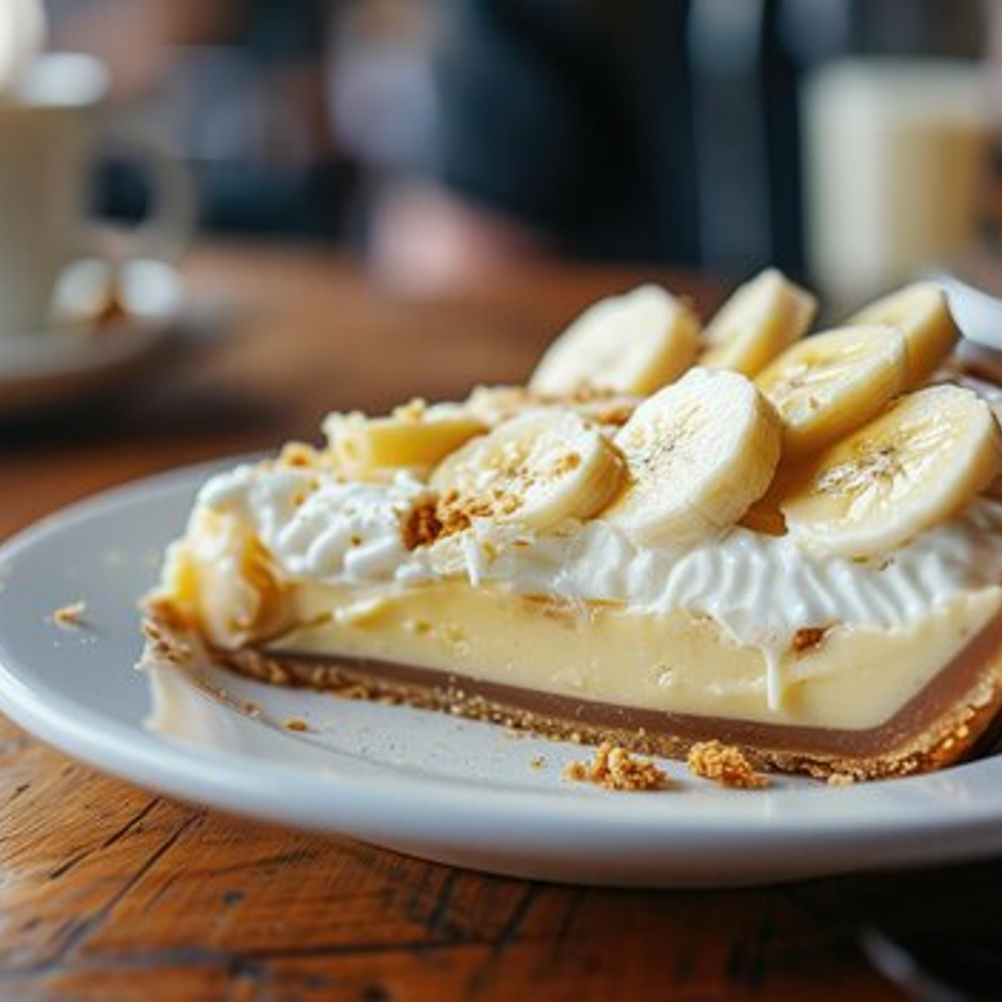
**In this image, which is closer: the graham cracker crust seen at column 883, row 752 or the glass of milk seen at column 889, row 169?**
graham cracker crust

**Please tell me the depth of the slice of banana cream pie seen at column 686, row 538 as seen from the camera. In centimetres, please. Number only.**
37.6

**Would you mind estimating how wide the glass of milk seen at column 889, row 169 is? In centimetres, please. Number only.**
6.0

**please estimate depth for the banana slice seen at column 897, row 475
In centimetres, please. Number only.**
36.8

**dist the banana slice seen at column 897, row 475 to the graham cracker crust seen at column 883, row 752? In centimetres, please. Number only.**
3.8

